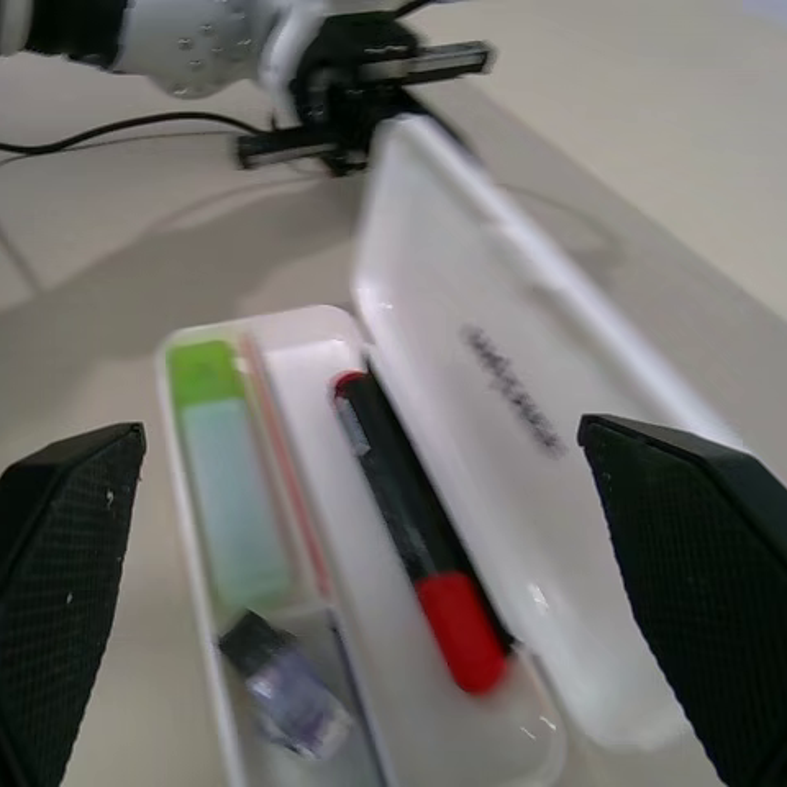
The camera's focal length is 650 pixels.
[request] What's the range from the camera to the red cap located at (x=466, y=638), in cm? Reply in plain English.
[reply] Relative to the camera, the red cap located at (x=466, y=638) sits at a depth of 19.2 centimeters.
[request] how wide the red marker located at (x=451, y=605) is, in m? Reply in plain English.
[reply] A gripper closing on the red marker located at (x=451, y=605) needs an opening of about 0.018 meters.
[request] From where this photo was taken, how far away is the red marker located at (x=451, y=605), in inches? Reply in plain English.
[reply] The red marker located at (x=451, y=605) sits 7.8 inches from the camera.
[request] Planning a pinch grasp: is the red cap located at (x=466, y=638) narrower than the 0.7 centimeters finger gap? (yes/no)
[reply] no
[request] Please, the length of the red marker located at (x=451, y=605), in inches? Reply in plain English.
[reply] The estimated length of the red marker located at (x=451, y=605) is 4.9 inches.
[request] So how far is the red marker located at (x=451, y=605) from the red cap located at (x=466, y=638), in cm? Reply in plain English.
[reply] The red marker located at (x=451, y=605) and the red cap located at (x=466, y=638) sit about 1.0 centimeters from each other.
